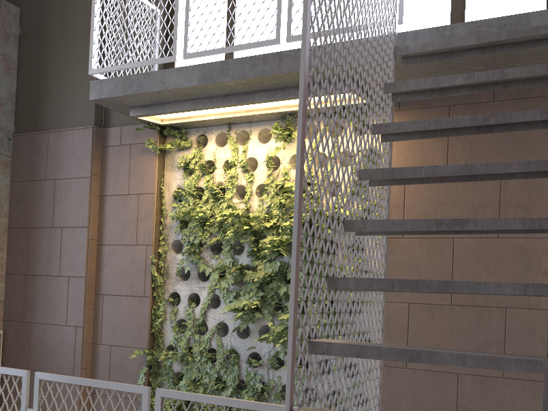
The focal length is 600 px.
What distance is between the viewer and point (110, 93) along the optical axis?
512 centimetres

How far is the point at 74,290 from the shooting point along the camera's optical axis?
19.7 ft

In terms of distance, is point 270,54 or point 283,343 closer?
point 270,54

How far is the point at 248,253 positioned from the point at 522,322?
2413 mm

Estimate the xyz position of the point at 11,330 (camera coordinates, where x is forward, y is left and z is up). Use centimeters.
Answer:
(633, 282, -134)

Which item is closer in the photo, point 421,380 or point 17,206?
point 421,380

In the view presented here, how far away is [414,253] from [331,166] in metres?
1.93

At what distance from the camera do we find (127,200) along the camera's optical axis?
601 cm

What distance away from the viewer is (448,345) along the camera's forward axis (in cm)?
434

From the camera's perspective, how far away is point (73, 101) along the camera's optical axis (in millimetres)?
6380

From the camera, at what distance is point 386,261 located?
12.1ft

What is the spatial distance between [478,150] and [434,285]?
220 cm

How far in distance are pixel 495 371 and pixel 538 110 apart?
6.62ft

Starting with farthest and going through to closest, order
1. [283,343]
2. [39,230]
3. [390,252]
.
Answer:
[39,230] > [283,343] > [390,252]

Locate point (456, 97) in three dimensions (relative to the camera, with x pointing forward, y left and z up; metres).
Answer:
(4.62, -1.37, 0.80)

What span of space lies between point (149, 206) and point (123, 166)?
53 centimetres

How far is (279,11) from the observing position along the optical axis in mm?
4473

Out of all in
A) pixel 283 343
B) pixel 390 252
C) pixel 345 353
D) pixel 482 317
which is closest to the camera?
pixel 345 353

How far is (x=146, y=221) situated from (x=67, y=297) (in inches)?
46.3

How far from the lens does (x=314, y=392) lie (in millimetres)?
2674

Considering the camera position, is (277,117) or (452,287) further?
(277,117)

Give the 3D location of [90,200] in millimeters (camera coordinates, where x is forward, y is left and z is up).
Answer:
(6087, 1838, 47)

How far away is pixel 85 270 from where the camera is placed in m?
5.98
